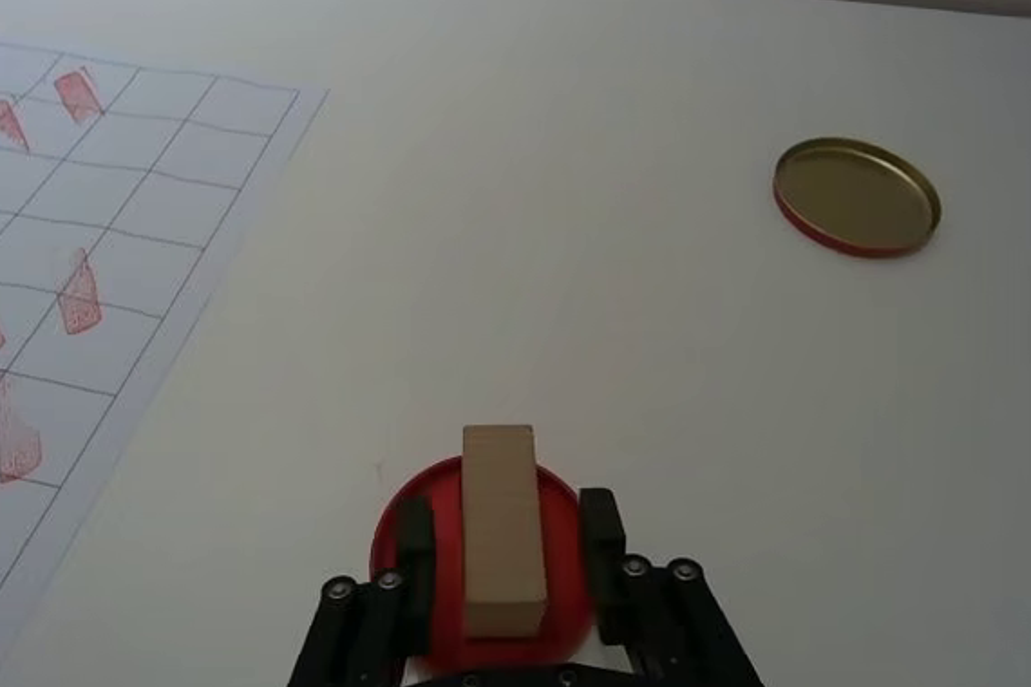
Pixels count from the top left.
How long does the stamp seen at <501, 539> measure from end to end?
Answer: 0.048 meters
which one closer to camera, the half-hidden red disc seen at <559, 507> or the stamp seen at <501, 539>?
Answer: the stamp
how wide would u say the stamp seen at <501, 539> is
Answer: 0.017 meters
